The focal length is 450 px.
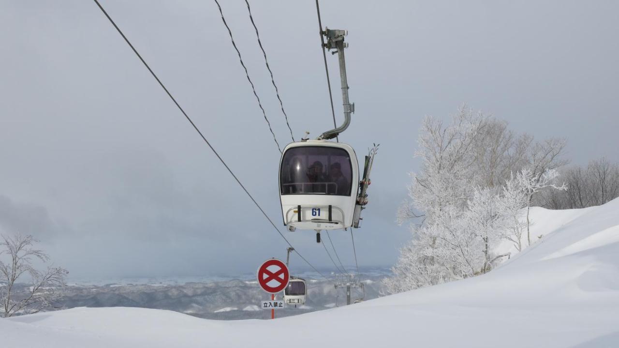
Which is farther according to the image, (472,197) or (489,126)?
(489,126)

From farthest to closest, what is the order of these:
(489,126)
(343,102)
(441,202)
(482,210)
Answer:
(489,126) > (441,202) > (482,210) > (343,102)

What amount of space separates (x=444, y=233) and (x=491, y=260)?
2.65 meters

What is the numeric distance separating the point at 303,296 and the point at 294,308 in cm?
133

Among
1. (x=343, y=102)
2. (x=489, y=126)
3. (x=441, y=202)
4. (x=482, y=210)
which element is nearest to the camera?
(x=343, y=102)

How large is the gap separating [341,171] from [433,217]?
60.9 feet

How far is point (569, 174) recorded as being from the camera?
5325 centimetres

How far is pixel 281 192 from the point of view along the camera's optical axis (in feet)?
35.5

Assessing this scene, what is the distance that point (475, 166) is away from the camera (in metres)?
37.9

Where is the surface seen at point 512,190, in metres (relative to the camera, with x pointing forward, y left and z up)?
(25.02, -11.22, -0.91)

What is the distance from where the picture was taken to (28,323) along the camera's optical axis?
253 inches

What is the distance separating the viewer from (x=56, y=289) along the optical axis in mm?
26641

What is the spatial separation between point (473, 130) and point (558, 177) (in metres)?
28.7

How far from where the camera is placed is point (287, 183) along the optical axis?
10.8m

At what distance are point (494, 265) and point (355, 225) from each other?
658 inches

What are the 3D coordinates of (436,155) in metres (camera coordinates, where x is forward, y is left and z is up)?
(30.16, -8.46, 1.26)

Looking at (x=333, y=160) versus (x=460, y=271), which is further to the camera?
(x=460, y=271)

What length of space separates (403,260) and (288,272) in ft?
73.5

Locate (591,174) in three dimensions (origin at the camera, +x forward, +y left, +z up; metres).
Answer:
(51.44, -32.03, 0.00)

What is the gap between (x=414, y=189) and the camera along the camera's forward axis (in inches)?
1193

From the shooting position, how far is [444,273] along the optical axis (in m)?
28.0

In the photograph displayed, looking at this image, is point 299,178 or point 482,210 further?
point 482,210

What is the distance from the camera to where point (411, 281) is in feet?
99.6
